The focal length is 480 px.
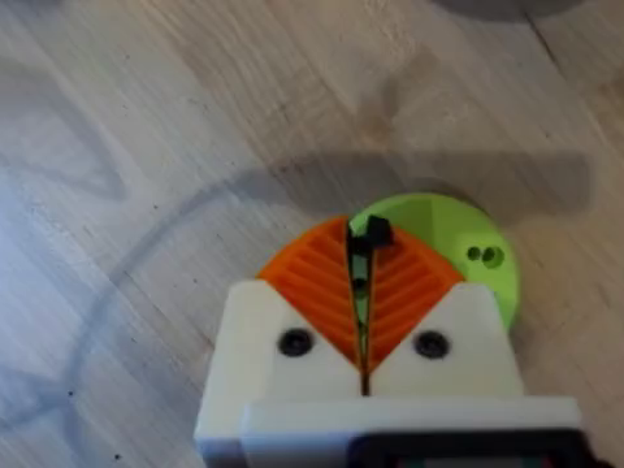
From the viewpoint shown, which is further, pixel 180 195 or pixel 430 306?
pixel 180 195

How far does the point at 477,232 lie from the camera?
213 mm

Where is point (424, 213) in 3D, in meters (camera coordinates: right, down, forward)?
(0.052, -0.009, 0.215)

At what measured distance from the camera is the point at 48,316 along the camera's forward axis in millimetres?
239

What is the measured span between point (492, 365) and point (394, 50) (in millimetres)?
157

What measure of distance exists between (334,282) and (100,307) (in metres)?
0.13

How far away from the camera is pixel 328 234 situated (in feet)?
0.58

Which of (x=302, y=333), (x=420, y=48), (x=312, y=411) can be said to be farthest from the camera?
(x=420, y=48)

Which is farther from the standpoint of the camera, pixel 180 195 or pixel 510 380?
pixel 180 195

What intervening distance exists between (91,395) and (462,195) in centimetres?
20.5

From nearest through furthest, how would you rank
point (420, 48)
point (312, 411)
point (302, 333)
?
1. point (312, 411)
2. point (302, 333)
3. point (420, 48)

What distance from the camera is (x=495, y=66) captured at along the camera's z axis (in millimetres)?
224

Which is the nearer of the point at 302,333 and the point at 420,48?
the point at 302,333

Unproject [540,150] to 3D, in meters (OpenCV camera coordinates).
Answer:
(0.113, -0.042, 0.226)

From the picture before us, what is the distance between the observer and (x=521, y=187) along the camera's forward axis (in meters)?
0.23

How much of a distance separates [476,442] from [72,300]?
0.665 feet

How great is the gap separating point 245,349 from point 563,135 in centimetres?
18.5

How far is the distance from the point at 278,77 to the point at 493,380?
16.6cm

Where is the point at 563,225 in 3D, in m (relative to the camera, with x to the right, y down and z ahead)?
(0.126, -0.004, 0.228)

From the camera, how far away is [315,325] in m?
0.15

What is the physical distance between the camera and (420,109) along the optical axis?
0.23 meters

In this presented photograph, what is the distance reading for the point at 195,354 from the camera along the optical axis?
239 mm

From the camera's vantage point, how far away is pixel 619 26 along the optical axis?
22.0 centimetres
